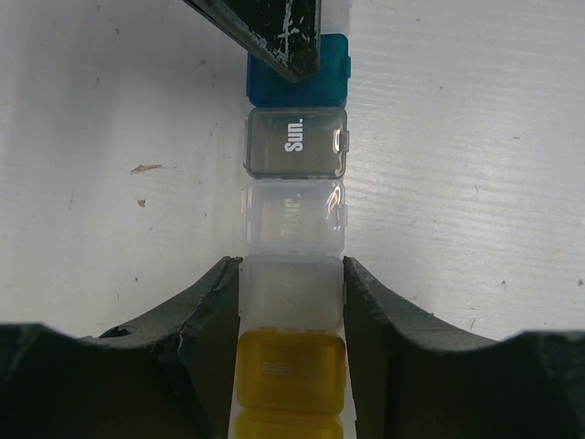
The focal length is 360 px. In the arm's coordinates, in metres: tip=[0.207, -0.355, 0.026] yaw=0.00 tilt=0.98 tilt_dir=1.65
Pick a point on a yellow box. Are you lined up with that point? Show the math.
Yellow box: at (289, 370)
Going straight down, the gripper lands at: (293, 266)
Error right in the image ≈ 0.001 m
Error up in the image ≈ -0.037 m
Image right, in the arm's axes = (cos(yaw), sin(yaw)) = (cos(0.00), sin(0.00)) = (1.000, 0.000)
Image up, in the arm's axes = (-sin(yaw), cos(yaw)) = (0.000, 1.000)
Move = error right · image right + error up · image up = 0.001 · (1.000, 0.000) + (-0.037) · (0.000, 1.000) = (0.001, -0.037) m
Goal = tip + move = (0.207, -0.355) + (0.001, -0.037) = (0.208, -0.392) m
Length of the move = √(0.001² + (-0.037)²) = 0.037 m
Lined up (within 0.02 m)? 0.037 ≥ 0.02, so no
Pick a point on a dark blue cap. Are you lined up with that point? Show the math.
Dark blue cap: at (269, 89)
Going straight down, the gripper lands at: (293, 266)
Error right in the image ≈ -0.008 m
Error up in the image ≈ 0.069 m
Image right, in the arm's axes = (cos(yaw), sin(yaw)) = (cos(0.00), sin(0.00)) = (1.000, 0.000)
Image up, in the arm's axes = (-sin(yaw), cos(yaw)) = (0.000, 1.000)
Move = error right · image right + error up · image up = -0.008 · (1.000, 0.000) + 0.069 · (0.000, 1.000) = (-0.008, 0.069) m
Goal = tip + move = (0.207, -0.355) + (-0.008, 0.069) = (0.199, -0.286) m
Length of the move = √((-0.008)² + 0.069²) = 0.069 m
Lined up (within 0.02 m)? 0.069 ≥ 0.02, so no
